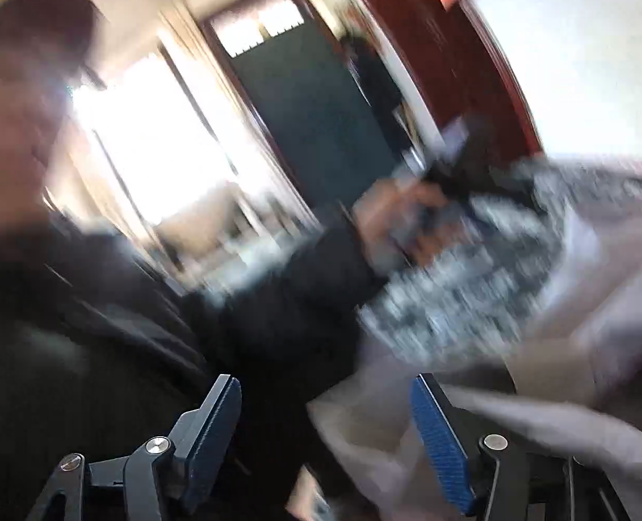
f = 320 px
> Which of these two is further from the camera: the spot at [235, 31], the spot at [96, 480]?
It's the spot at [235, 31].
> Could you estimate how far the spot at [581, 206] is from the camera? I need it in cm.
It's roughly 42.7 centimetres from the lens.
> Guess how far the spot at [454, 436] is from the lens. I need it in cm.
7.7 centimetres or so.
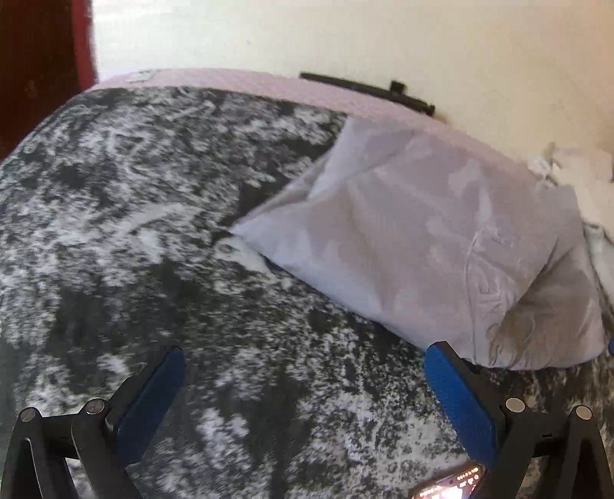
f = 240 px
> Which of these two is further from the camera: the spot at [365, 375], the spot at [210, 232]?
It's the spot at [210, 232].
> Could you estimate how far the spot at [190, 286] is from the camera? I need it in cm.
It's roughly 18.7 centimetres from the lens.
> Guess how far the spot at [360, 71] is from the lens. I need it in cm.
45.5 centimetres or so.
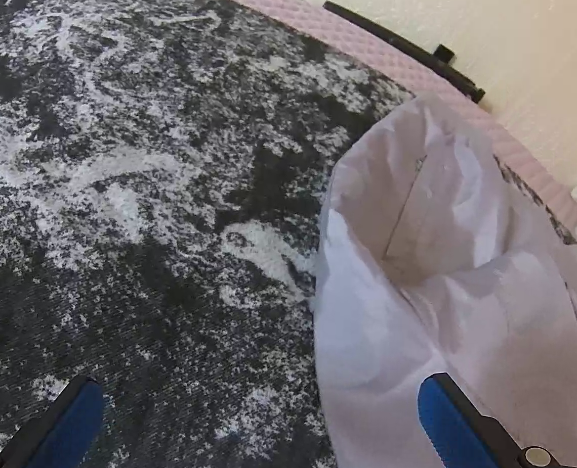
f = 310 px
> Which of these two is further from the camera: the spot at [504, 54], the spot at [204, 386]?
It's the spot at [504, 54].
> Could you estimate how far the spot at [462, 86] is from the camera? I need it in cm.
It's roughly 52.2 centimetres from the lens.
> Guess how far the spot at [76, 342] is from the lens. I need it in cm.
12.9 centimetres or so.
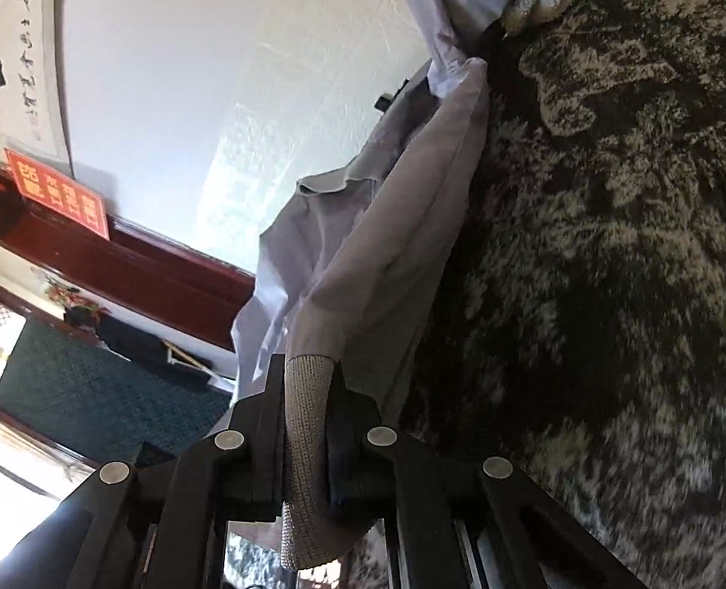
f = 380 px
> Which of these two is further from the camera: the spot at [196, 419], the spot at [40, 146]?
It's the spot at [196, 419].
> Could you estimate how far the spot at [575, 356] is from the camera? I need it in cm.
It's roughly 18.7 centimetres from the lens.
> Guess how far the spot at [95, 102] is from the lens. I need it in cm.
68.6 centimetres or so.
